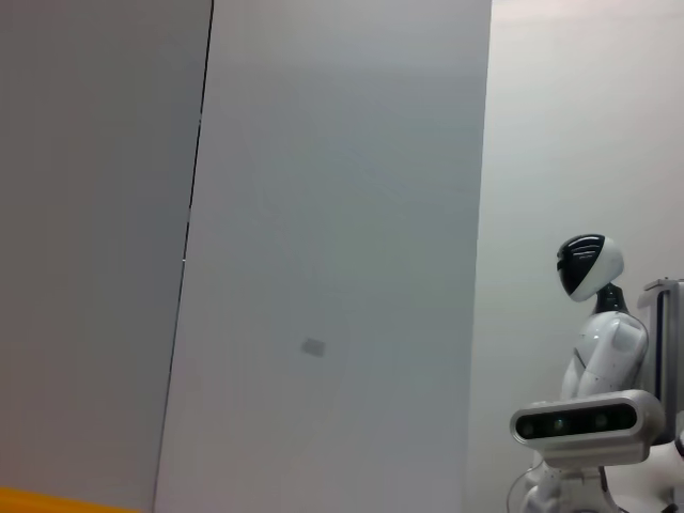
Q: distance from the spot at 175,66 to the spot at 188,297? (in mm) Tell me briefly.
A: About 316 millimeters.
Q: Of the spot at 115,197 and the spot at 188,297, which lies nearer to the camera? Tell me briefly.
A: The spot at 115,197 is the nearer one.
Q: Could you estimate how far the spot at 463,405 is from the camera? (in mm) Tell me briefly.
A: Roughly 843 millimeters.
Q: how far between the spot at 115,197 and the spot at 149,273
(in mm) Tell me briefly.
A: approx 123 millimeters
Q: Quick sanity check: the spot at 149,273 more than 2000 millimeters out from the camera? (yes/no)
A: No.
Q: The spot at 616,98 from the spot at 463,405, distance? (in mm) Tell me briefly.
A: approx 2439 millimeters
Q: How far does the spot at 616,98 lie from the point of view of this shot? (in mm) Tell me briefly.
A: The spot at 616,98 sits about 2856 millimeters away.
